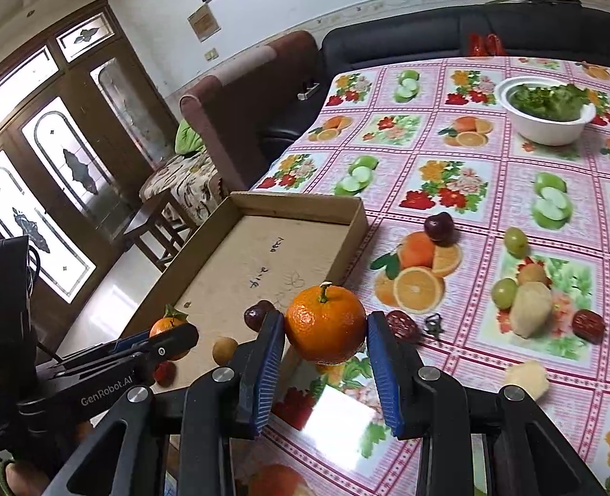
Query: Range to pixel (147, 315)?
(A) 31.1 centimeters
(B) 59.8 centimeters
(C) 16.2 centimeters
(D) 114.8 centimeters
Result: A
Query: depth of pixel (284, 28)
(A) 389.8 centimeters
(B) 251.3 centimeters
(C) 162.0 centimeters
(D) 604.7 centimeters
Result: C
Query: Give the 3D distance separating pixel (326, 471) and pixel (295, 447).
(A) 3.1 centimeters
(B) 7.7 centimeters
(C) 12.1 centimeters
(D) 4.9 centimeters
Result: A
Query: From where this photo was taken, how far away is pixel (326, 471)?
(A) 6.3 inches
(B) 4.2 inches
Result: A
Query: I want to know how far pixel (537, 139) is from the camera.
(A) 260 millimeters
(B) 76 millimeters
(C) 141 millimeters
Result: A
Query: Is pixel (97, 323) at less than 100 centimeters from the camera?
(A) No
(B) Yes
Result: A
